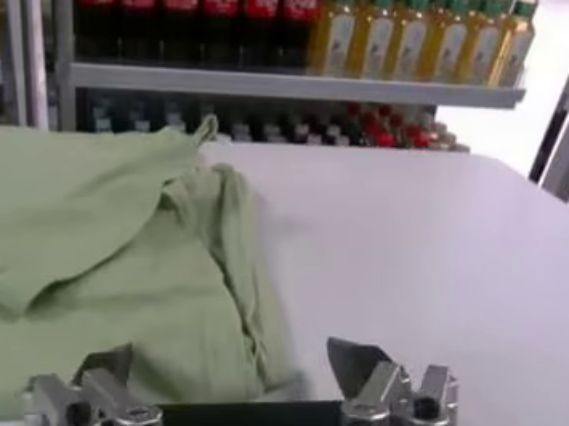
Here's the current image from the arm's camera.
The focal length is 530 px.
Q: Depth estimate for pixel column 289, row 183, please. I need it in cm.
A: approximately 40.6 cm
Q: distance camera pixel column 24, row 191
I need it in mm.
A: approximately 323 mm
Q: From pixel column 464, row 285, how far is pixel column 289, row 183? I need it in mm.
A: approximately 149 mm
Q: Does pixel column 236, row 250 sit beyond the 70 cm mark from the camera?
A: nope
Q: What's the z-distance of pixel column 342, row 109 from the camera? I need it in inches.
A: approximately 50.0 in
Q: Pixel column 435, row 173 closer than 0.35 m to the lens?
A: nope
